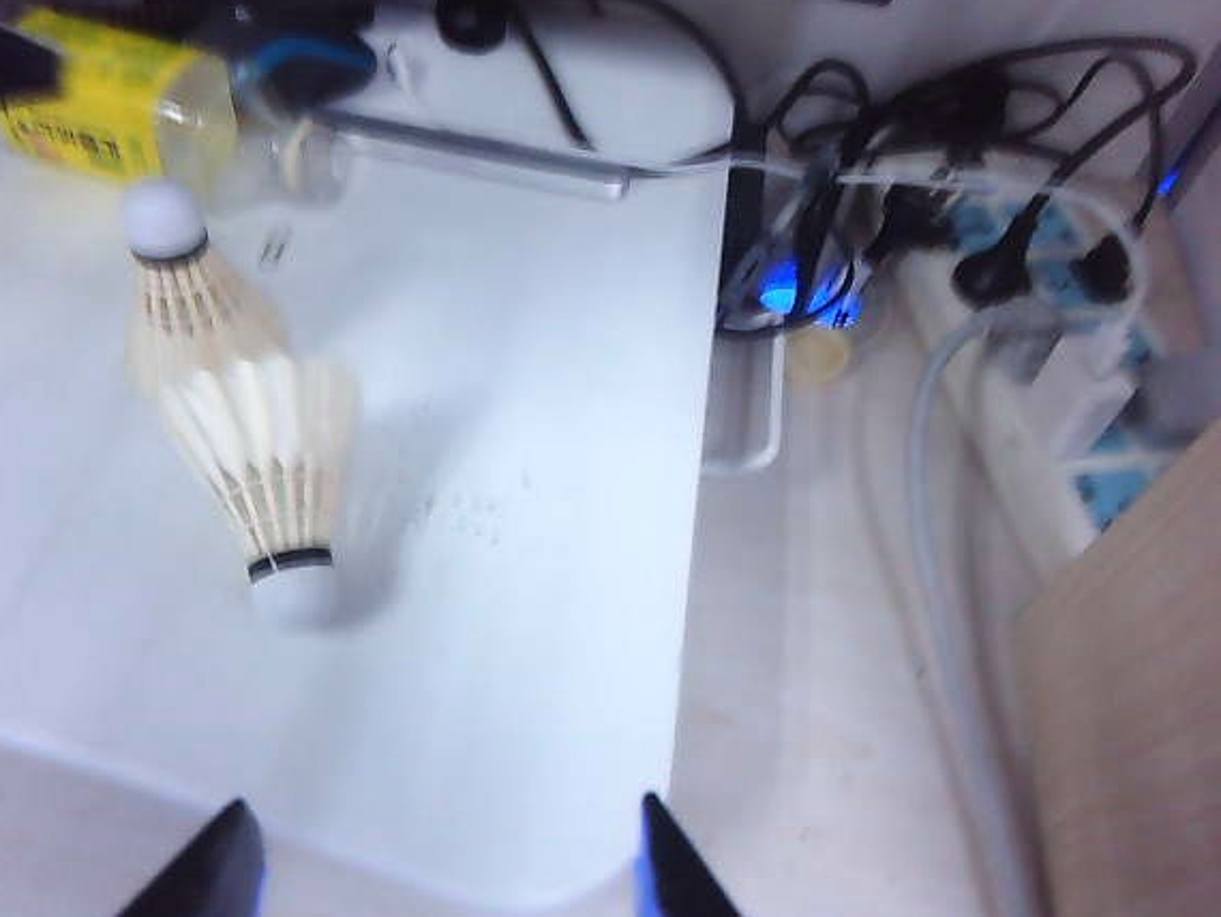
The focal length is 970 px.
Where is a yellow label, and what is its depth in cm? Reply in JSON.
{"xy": [95, 127], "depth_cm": 41.0}
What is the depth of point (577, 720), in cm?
30.7
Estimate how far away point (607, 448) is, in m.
0.373
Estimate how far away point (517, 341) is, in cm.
40.4
